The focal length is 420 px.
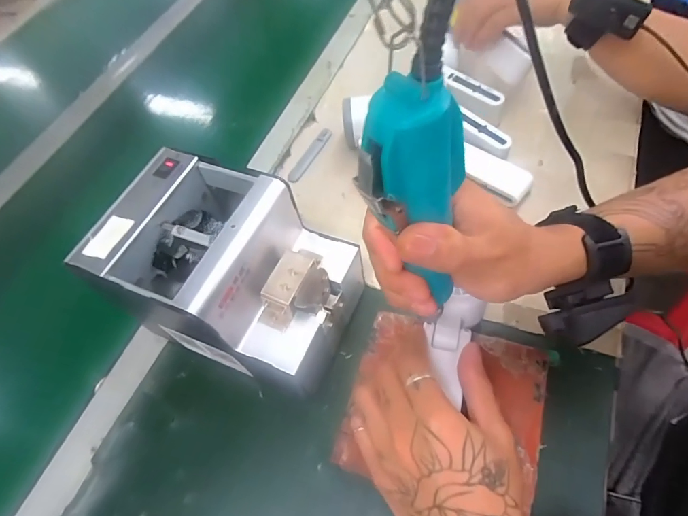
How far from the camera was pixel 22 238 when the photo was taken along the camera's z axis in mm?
584

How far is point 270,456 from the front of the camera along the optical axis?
359 millimetres

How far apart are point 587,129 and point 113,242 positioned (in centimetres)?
51.8

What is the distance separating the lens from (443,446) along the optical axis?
0.823 ft

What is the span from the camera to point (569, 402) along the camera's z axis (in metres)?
0.350

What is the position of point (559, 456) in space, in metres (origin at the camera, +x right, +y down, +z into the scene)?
(0.172, 0.159, 0.330)

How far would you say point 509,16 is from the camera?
1.531ft

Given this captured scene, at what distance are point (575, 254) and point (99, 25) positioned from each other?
60.72 inches

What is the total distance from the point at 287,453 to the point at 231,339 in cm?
11.5

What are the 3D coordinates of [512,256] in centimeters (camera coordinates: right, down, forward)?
(9.7, -0.1, 24.0)

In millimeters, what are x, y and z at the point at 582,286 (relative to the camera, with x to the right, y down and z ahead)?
(167, 20, 289)

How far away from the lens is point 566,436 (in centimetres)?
33.8

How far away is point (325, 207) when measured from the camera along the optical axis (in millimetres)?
492

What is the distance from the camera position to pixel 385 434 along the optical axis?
27.7 cm

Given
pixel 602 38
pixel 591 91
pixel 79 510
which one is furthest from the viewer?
pixel 591 91

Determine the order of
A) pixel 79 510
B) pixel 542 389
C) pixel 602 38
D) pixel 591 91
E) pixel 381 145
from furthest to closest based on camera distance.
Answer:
pixel 591 91
pixel 602 38
pixel 79 510
pixel 542 389
pixel 381 145

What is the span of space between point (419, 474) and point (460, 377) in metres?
0.076

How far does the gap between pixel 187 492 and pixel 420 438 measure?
0.702 ft

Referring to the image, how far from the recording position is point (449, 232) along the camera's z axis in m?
0.209

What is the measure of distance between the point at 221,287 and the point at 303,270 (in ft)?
0.219

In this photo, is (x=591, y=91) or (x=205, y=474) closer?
(x=205, y=474)

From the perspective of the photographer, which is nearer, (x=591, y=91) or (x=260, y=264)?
(x=260, y=264)

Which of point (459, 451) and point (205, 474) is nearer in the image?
point (459, 451)
